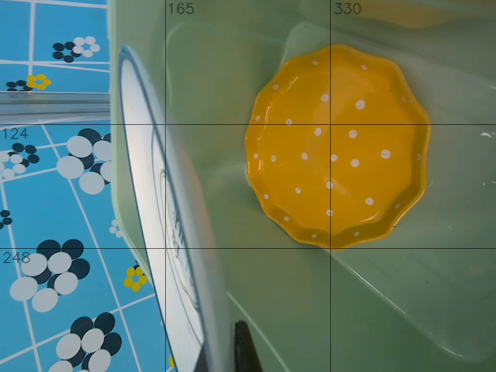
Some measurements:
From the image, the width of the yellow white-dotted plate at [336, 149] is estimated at 0.18 m.
